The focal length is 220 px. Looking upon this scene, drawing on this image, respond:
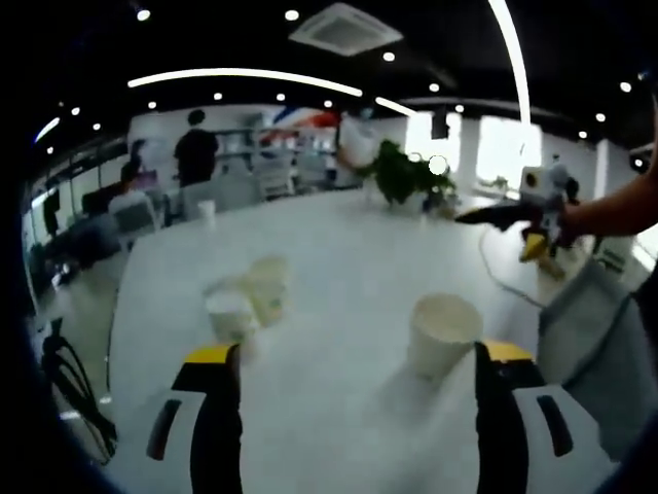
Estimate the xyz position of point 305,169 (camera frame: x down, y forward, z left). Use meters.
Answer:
(-1.156, 2.833, 0.613)

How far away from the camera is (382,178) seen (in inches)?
34.09

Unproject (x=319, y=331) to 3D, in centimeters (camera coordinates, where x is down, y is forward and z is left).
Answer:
(11.2, 29.7, 4.4)

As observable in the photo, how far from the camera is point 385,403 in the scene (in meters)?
0.195

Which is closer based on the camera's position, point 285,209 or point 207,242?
point 207,242

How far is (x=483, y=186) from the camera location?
10.579 ft

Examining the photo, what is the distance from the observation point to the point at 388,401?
0.197 metres

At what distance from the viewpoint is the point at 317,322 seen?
1.032 feet

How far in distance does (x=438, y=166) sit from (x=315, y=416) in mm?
909

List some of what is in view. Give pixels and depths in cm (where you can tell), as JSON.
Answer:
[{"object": "white table", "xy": [339, 247], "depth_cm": 57.4}, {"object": "cable", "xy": [513, 289]}, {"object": "white paper cup", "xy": [443, 333]}, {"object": "potted plant", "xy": [396, 175], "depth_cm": 81.5}]

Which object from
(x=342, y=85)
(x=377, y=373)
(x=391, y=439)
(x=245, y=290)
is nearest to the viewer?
(x=391, y=439)

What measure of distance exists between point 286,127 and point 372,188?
5.004 m

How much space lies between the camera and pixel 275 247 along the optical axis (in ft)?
1.838

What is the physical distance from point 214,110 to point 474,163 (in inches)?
241.87

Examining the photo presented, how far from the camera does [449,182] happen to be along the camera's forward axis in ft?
2.712

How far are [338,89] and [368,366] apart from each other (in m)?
4.719

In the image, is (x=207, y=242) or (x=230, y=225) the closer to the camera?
(x=207, y=242)

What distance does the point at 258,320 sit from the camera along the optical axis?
296 millimetres
